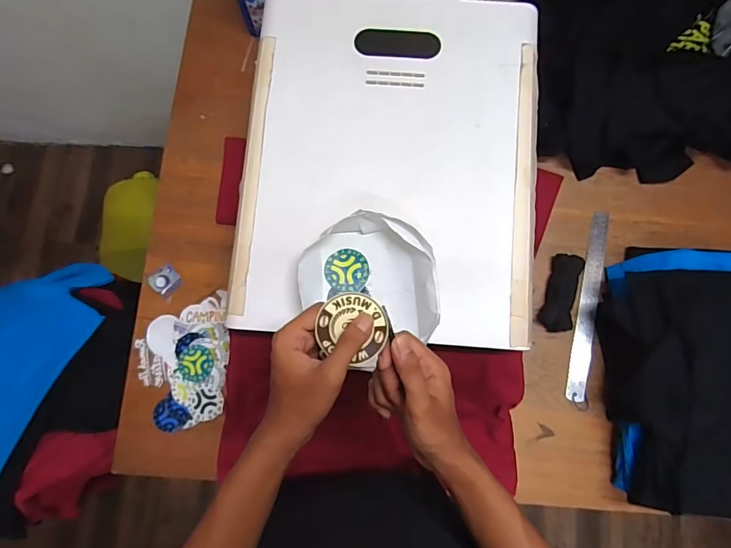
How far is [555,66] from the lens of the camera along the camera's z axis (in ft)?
2.421

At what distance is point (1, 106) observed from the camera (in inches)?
62.11

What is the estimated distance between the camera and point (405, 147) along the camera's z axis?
1.939 ft

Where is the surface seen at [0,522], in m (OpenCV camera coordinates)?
(-0.704, 0.480, 0.826)

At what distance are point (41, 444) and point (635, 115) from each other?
120.5 centimetres

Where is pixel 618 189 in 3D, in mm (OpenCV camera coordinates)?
(450, -149, 751)

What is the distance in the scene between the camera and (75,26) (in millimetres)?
1481

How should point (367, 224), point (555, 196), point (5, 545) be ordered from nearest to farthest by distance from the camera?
point (367, 224) < point (555, 196) < point (5, 545)

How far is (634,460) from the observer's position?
608mm

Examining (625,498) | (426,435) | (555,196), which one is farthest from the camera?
(555,196)

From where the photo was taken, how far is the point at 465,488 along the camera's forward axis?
38.3cm

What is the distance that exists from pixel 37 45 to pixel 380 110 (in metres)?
1.539

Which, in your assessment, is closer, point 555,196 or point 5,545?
point 555,196

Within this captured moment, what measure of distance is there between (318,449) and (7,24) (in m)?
1.707

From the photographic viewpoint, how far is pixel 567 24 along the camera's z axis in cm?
74.3

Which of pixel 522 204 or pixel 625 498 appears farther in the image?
pixel 625 498

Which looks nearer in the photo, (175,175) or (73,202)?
(175,175)

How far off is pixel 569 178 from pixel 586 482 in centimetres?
51.0

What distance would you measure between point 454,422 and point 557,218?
1.614 ft

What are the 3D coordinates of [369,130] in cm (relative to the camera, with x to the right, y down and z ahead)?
(0.7, -20.0, 59.7)

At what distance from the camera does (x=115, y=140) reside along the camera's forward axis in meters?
1.689

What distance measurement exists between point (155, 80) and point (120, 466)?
1.491 m

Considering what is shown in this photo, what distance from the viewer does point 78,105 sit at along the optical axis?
5.271 ft
